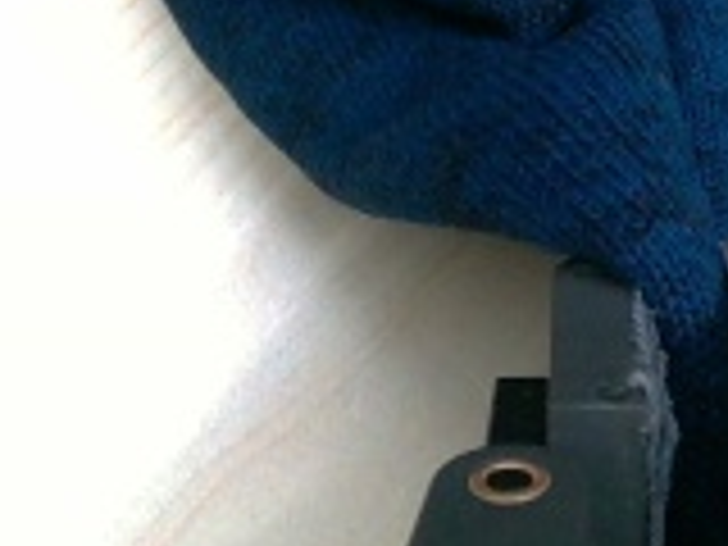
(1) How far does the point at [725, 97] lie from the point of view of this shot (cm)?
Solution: Around 12 cm.
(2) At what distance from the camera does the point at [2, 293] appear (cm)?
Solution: Around 20 cm.
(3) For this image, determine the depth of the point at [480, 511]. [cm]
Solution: Around 7 cm.
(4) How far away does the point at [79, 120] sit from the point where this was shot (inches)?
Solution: Around 8 in.
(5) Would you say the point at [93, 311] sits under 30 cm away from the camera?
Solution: Yes.
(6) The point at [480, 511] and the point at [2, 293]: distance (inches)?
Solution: Around 6 in.
